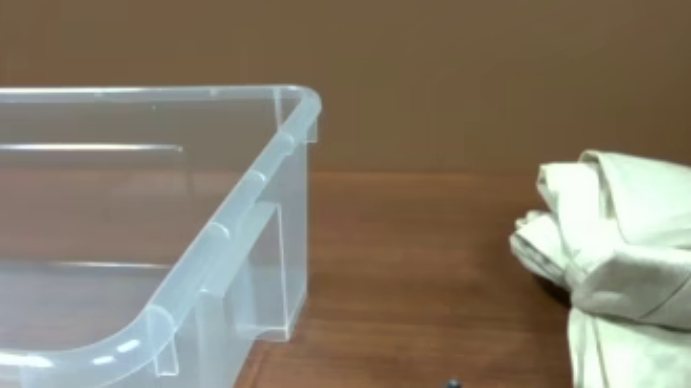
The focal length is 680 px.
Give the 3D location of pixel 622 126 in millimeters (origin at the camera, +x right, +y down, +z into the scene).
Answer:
(245, -59, 586)

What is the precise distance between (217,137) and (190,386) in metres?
0.216

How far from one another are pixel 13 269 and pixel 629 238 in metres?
0.437

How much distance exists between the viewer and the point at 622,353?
13.09 inches

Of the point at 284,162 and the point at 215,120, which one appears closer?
the point at 284,162

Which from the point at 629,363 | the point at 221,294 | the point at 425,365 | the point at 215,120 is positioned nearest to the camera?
the point at 221,294

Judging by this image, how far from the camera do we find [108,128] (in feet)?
1.554

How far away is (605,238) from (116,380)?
285mm

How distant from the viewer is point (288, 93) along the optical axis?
16.81 inches

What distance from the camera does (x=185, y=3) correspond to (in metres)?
0.602

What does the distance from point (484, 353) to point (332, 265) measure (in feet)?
0.466

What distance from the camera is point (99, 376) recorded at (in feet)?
0.702

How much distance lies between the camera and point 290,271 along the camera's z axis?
16.63 inches

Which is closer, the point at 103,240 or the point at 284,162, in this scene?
the point at 284,162

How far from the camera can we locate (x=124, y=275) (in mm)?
506

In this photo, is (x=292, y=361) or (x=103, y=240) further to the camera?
(x=103, y=240)

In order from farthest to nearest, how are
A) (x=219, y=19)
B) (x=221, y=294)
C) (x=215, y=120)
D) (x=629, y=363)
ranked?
1. (x=219, y=19)
2. (x=215, y=120)
3. (x=629, y=363)
4. (x=221, y=294)

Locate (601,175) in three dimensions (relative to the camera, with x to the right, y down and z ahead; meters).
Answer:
(0.168, -0.012, 0.436)

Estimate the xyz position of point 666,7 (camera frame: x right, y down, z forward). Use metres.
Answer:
(0.261, -0.151, 0.534)

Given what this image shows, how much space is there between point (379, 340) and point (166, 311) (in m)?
0.201

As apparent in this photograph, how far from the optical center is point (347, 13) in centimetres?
58.1

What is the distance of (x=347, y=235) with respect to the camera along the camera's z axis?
537 mm

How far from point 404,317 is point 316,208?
0.577ft
